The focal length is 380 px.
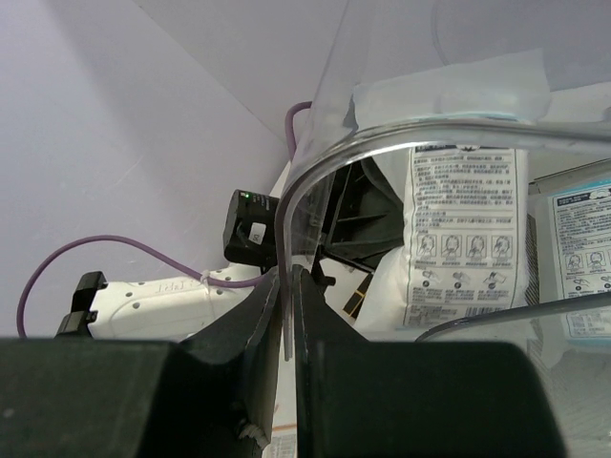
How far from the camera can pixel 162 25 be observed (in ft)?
2.829

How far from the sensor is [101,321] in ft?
1.190

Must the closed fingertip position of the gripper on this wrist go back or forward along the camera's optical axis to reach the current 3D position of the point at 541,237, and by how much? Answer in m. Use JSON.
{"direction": "forward", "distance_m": 0.133}

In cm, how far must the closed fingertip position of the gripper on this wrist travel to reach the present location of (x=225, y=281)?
26.7

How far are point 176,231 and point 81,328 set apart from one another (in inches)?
22.93

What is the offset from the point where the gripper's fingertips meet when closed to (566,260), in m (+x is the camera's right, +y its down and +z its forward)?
(0.191, 0.002, 0.113)

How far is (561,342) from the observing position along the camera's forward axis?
24.4cm

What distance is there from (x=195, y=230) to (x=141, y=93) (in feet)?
1.124

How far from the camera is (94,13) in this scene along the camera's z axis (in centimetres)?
78.8

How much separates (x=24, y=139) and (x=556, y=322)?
35.39 inches

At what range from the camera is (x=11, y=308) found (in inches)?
28.57

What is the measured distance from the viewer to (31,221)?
73.8 centimetres

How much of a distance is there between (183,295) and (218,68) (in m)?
0.712

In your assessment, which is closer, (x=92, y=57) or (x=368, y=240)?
(x=368, y=240)

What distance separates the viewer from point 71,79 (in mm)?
768

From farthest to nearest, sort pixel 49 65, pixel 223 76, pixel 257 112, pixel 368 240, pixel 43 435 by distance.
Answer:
pixel 257 112
pixel 223 76
pixel 49 65
pixel 368 240
pixel 43 435

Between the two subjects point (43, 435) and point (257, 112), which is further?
point (257, 112)

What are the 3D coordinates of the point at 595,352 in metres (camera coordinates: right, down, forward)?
(0.186, 0.076, 0.237)

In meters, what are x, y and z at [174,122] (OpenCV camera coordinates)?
(-0.318, -0.271, 0.901)

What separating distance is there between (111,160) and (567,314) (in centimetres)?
86.2

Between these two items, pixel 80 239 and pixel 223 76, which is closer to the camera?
pixel 80 239

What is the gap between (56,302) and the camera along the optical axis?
77.4 cm

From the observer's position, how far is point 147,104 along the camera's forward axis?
0.862 metres

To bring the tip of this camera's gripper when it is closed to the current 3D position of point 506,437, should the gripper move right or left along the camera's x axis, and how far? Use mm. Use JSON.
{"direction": "right", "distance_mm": 22}

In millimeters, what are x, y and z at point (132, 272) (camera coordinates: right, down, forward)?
(-401, 88, 861)

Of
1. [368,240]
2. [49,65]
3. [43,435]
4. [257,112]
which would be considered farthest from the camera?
[257,112]

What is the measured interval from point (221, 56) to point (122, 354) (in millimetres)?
951
